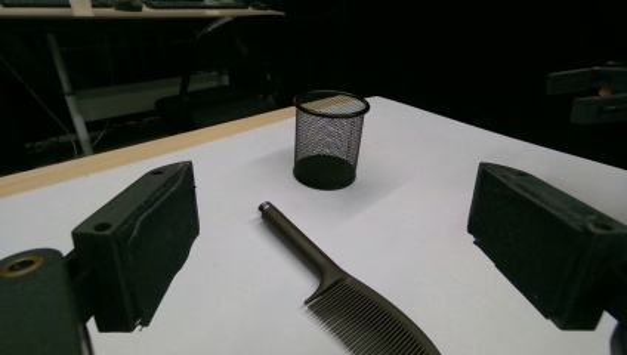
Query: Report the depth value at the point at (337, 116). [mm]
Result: 345 mm
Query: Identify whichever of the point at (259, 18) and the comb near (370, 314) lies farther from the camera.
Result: The point at (259, 18)
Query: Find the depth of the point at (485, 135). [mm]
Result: 583 mm
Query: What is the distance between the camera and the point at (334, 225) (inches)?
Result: 13.4 in
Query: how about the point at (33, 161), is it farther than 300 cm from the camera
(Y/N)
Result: N
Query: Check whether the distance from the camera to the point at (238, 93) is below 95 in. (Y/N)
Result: Y
